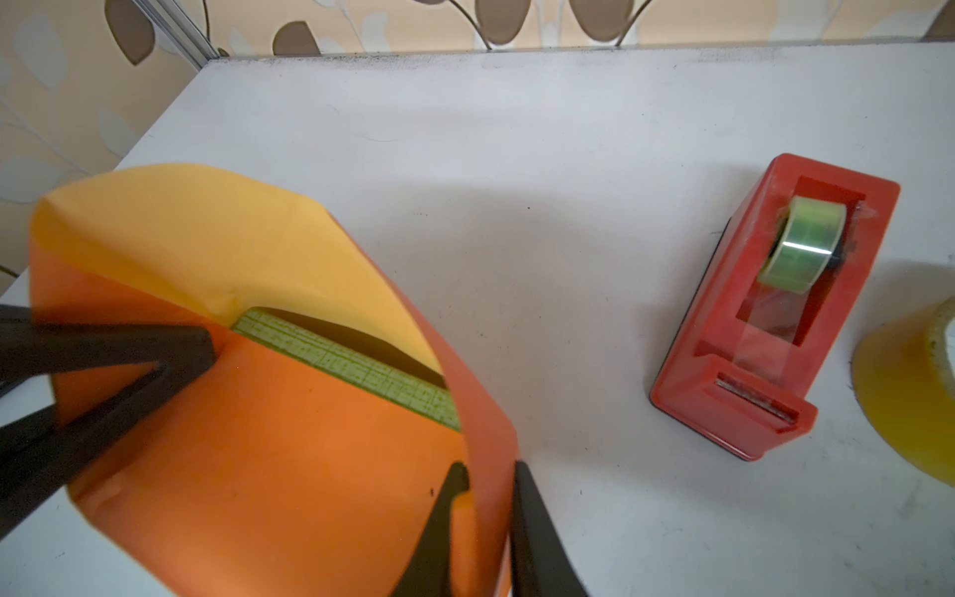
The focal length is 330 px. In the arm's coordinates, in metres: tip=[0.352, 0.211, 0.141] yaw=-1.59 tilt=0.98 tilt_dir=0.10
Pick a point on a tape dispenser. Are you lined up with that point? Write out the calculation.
Tape dispenser: at (764, 311)
Where the gripper would land if it went straight down: (484, 481)
Offset right in the image ≈ 0.135 m
Offset up in the image ≈ 0.073 m
Image right, in the arm's axes = (cos(yaw), sin(yaw)) = (cos(-1.59), sin(-1.59)) = (-0.019, -1.000)
Image up, in the arm's axes = (-sin(yaw), cos(yaw)) = (1.000, -0.019)
Move = offset right · image right + offset up · image up = 0.135 · (-0.019, -1.000) + 0.073 · (1.000, -0.019) = (0.070, -0.136) m
Goal = tip + move = (0.352, 0.211) + (0.070, -0.136) = (0.422, 0.075) m
Length of the move = √(0.070² + (-0.136)²) = 0.153 m
Lined up (within 0.02 m)? 0.153 ≥ 0.02, so no
